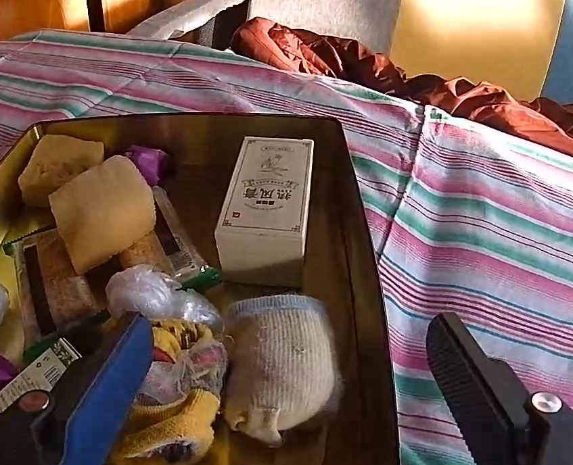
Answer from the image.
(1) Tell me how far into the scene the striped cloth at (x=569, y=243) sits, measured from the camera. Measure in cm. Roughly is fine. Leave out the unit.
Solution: 31
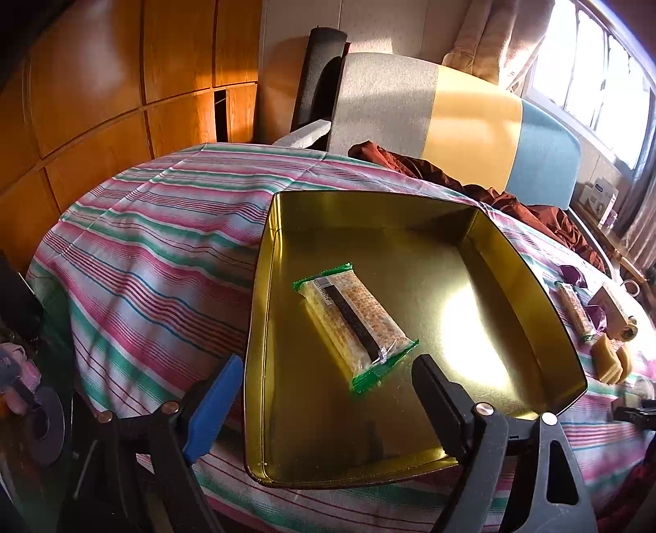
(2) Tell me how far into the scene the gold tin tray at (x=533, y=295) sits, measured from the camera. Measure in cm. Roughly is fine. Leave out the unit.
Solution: 20
